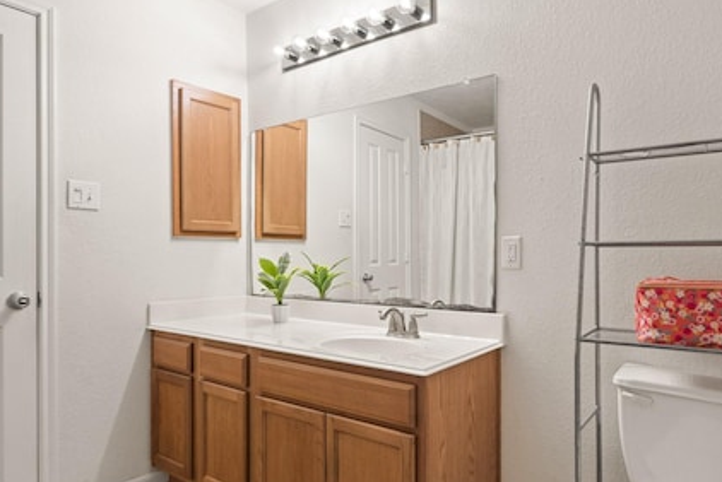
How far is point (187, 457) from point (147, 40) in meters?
1.86

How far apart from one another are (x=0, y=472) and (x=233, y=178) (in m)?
1.55

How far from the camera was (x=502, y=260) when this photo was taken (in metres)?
1.80

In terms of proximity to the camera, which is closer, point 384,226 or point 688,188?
point 688,188

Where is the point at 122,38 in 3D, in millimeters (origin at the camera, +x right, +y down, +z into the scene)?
(-1024, -876, 2313)

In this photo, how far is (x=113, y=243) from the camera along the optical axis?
2.25 m

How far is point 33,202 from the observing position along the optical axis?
2031 mm

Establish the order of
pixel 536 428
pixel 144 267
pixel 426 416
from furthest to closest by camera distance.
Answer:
pixel 144 267
pixel 536 428
pixel 426 416

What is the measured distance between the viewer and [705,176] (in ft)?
4.61

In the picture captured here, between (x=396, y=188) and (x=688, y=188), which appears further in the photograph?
(x=396, y=188)

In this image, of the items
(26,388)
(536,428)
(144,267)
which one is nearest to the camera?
(536,428)

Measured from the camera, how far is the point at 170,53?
2472 millimetres

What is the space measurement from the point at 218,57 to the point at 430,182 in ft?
4.58

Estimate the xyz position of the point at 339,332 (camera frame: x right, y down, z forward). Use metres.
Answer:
(-0.08, 0.39, 2.12)

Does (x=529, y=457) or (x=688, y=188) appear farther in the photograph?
(x=529, y=457)

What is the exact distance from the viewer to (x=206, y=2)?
103 inches

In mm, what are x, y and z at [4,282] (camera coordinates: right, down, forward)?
(-1303, 160, 1958)

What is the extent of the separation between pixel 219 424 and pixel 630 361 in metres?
1.54

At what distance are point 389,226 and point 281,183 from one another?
740mm

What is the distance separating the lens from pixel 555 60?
1708mm

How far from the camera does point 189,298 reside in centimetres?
251

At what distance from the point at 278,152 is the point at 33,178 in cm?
103

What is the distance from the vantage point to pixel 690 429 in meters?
1.23
